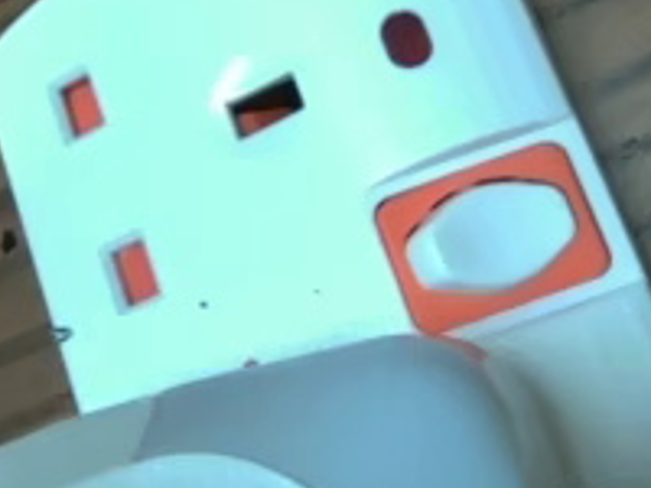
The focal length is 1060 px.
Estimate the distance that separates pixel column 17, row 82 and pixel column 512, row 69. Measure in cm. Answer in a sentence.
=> A string stretched from pixel column 17, row 82 to pixel column 512, row 69 would measure 6.1 cm.
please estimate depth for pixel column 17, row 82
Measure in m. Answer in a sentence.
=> In this image, the depth of pixel column 17, row 82 is roughly 0.132 m.
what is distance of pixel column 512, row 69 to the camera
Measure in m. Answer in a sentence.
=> Pixel column 512, row 69 lies at roughly 0.117 m from the camera.
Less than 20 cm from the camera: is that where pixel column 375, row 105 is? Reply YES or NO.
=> YES.
